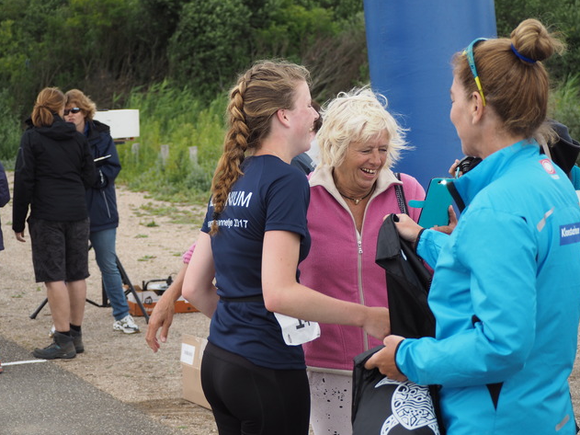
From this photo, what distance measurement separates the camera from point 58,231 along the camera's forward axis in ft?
21.1

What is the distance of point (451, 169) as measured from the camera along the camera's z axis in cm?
260

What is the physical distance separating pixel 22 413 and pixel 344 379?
3116mm

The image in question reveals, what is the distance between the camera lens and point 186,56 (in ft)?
101

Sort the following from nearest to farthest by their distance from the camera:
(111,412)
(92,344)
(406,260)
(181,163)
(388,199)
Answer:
(406,260), (388,199), (111,412), (92,344), (181,163)

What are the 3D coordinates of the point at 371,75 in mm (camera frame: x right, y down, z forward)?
(482, -833, 4765)

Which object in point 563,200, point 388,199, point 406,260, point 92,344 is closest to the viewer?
point 563,200

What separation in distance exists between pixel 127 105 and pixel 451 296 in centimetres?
2514

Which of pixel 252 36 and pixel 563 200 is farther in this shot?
pixel 252 36

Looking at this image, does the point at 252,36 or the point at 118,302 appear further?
the point at 252,36

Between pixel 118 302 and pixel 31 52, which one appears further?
pixel 31 52

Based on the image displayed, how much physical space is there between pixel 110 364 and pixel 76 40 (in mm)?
27027

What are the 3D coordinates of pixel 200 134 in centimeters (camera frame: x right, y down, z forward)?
(-225, -209, 2047)

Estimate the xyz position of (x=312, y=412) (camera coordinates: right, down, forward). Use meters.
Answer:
(0.09, 0.75, 3.10)

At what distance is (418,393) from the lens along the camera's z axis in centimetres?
205

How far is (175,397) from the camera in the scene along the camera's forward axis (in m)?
5.58

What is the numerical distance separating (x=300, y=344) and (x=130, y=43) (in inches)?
1211

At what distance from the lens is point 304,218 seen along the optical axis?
2.44 m

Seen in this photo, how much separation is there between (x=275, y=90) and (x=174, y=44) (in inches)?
1142

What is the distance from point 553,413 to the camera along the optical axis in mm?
1909

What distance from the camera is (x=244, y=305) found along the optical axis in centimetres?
250

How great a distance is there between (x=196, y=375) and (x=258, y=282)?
116 inches

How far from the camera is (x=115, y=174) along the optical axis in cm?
716
